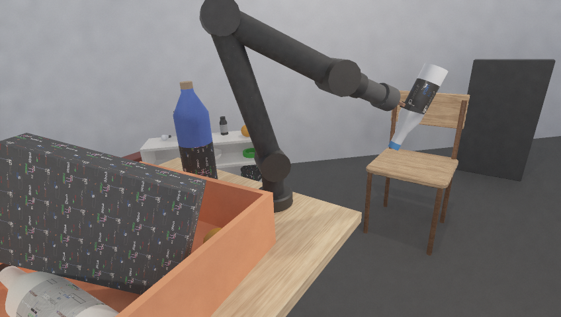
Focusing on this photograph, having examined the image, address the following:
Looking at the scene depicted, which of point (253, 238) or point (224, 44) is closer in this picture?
point (253, 238)

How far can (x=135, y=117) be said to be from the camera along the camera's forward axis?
8.728ft

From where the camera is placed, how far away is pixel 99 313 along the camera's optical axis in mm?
394

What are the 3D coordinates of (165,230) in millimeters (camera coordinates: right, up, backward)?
(-171, -108, -446)

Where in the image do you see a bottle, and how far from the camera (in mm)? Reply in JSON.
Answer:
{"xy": [418, 100], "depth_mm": 764}

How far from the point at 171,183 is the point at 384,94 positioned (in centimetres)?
51.1

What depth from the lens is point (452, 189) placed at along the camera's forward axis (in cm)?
241.3

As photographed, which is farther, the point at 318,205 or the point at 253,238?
the point at 318,205

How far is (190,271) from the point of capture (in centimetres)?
41.6

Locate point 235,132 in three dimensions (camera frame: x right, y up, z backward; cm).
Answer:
(-26.4, 15.4, -176.9)

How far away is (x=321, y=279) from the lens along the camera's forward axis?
159.0 centimetres

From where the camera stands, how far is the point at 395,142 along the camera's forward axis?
2.673ft

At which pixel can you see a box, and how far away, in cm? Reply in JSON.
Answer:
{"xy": [93, 214], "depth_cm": 43.8}

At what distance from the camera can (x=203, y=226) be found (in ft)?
2.283

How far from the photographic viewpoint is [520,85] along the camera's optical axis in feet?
7.462

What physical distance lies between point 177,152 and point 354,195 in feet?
4.537

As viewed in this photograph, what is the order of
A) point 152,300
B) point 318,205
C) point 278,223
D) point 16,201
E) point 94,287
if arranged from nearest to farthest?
point 152,300
point 16,201
point 94,287
point 278,223
point 318,205

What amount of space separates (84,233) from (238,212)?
279mm

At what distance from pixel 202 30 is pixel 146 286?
241.1cm
